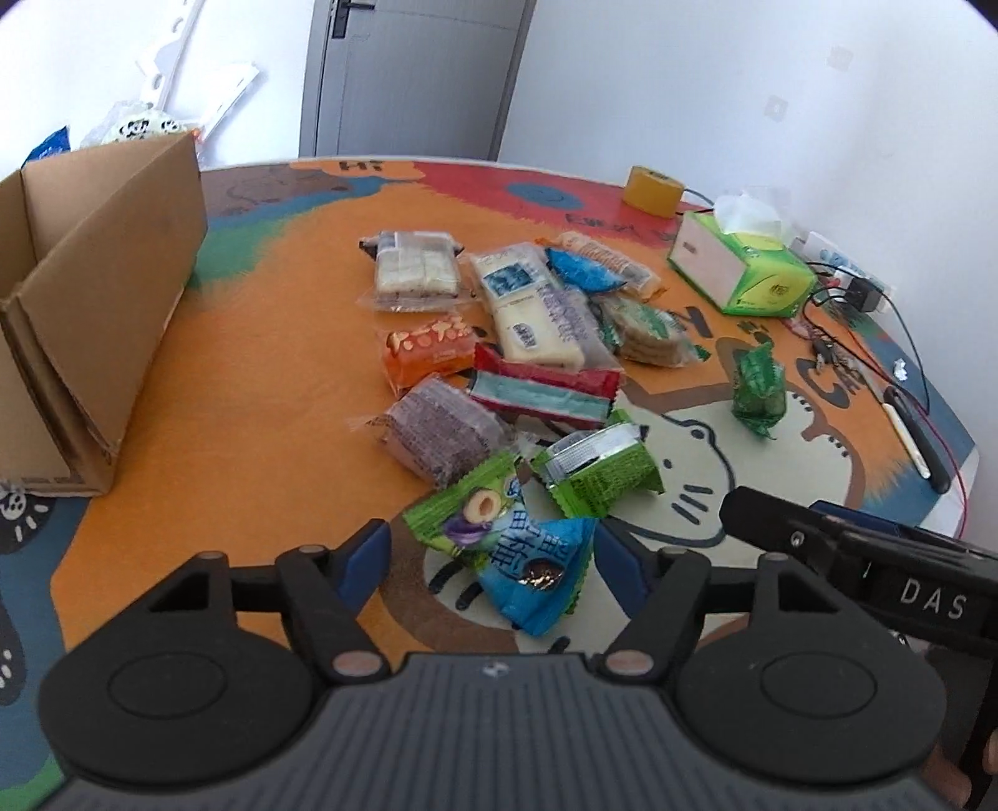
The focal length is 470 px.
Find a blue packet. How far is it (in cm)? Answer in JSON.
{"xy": [580, 271], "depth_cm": 29.8}
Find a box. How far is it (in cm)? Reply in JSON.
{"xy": [746, 274], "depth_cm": 33.6}
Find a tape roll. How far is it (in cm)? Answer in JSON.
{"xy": [649, 193], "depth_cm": 53.8}
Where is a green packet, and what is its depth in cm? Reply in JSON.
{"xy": [587, 468], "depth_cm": 18.0}
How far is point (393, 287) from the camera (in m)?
0.25
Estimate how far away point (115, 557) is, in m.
0.13
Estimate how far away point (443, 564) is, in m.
0.16
